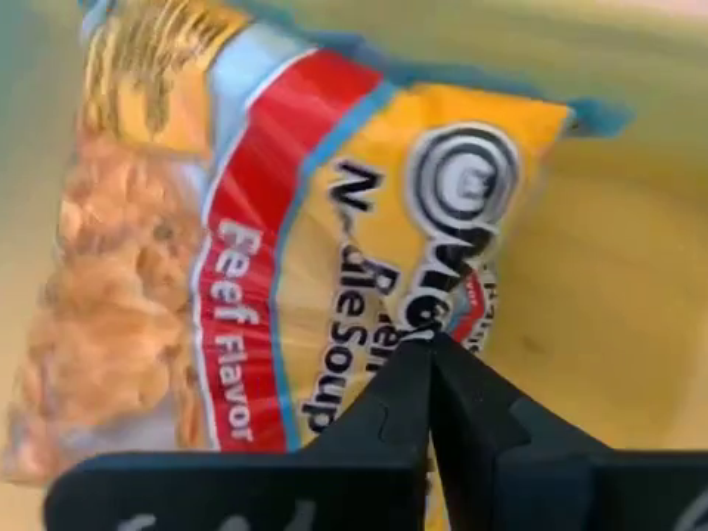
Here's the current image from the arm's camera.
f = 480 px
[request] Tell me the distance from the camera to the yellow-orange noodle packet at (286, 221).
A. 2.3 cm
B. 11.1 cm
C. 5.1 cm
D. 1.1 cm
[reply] B
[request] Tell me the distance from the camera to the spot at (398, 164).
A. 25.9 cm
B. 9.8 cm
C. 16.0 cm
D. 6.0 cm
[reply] B
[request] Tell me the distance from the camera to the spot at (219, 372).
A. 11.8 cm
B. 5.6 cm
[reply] A
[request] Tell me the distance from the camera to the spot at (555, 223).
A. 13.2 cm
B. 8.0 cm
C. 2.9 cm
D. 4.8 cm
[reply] A
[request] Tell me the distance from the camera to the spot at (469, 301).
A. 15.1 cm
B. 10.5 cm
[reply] B
